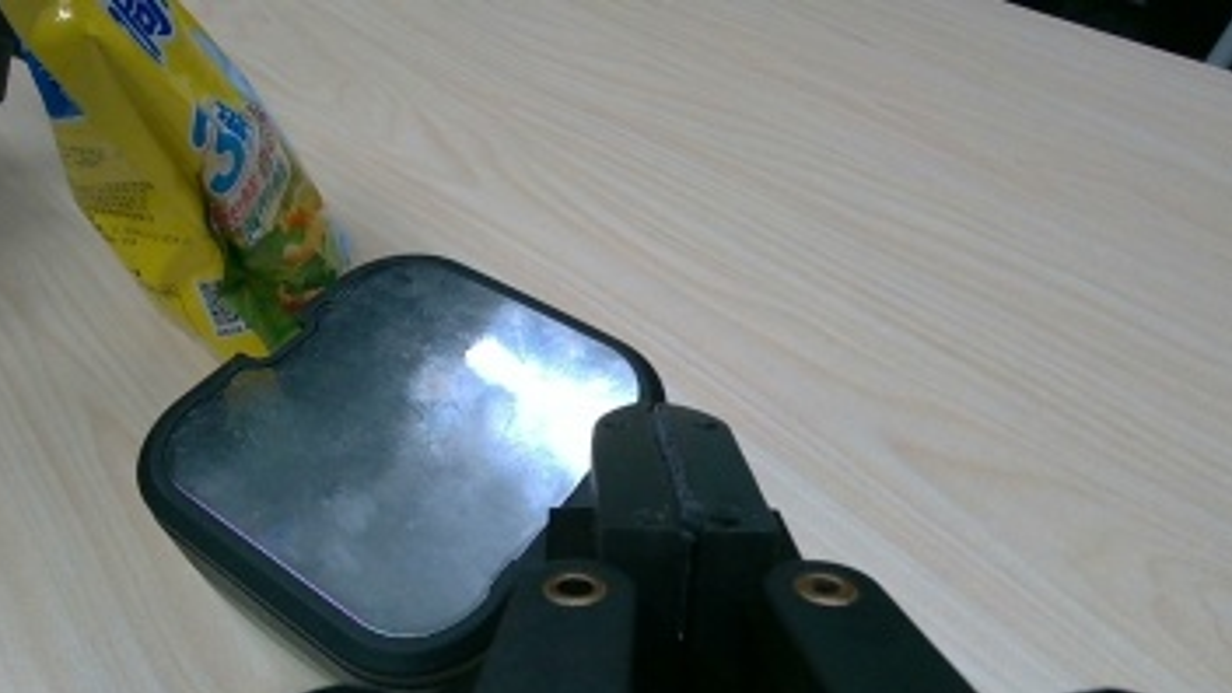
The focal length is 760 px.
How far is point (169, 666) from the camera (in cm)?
19.2
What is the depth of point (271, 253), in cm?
21.3
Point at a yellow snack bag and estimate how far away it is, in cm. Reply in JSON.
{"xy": [194, 190], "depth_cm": 18.5}
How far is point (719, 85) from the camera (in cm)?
38.6
